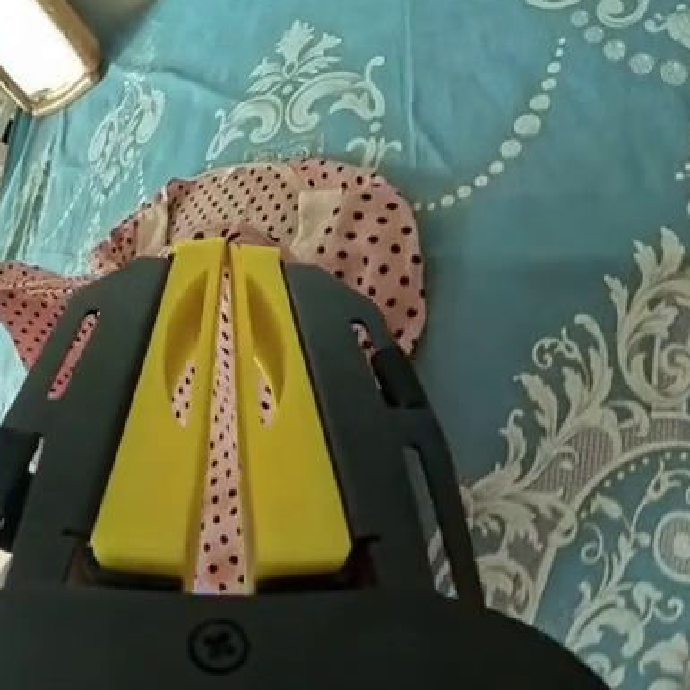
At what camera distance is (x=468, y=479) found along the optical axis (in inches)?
13.45

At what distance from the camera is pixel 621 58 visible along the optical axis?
334mm

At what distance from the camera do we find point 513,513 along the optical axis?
326 millimetres

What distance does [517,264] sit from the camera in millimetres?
363

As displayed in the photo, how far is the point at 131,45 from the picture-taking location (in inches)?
34.59

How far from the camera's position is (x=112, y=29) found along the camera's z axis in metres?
0.959

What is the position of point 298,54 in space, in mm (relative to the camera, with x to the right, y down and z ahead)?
(-45, -358, 558)

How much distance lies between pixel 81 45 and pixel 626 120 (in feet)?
3.577

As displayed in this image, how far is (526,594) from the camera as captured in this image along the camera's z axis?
11.98 inches

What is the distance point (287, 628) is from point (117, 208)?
0.821 m

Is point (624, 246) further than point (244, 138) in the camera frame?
No

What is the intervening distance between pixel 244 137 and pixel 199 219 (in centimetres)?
12.1

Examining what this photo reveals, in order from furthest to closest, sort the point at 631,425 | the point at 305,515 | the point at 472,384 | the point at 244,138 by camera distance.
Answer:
the point at 244,138, the point at 472,384, the point at 631,425, the point at 305,515

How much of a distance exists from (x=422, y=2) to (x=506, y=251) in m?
0.303

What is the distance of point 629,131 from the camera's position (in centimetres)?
32.6

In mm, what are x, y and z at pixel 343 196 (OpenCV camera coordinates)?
(1, -131, 436)

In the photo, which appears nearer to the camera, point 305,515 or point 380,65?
point 305,515

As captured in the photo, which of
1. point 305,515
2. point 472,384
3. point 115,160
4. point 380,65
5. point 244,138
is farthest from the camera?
point 115,160

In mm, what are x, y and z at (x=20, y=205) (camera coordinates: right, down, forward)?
(-817, -342, 1059)

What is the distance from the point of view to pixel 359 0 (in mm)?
513

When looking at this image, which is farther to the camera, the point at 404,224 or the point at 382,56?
the point at 382,56

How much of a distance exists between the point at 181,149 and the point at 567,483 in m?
0.640

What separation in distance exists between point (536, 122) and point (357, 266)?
188 millimetres
